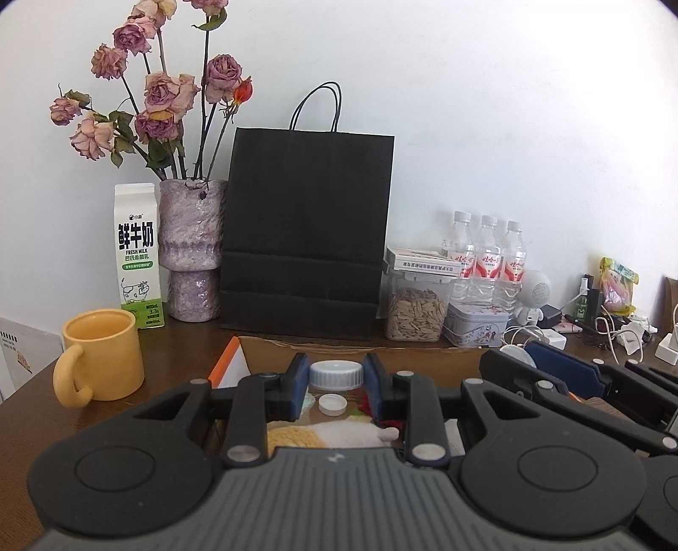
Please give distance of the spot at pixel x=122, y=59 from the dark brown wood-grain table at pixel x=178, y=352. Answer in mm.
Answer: 482 millimeters
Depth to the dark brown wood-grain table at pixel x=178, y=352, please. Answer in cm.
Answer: 40.0 centimeters
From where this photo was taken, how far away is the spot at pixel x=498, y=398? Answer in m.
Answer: 0.083 meters
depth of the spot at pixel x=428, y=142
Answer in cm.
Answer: 55.3 centimeters
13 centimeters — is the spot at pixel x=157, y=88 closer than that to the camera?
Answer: nope
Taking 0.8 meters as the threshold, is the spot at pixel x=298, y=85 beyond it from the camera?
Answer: nope
